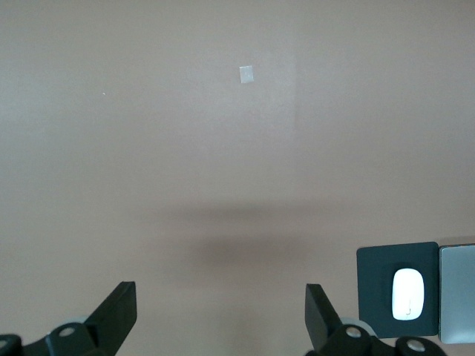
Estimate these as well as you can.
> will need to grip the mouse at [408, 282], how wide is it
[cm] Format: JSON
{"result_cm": 6.1}
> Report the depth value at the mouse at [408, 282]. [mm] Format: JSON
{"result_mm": 571}
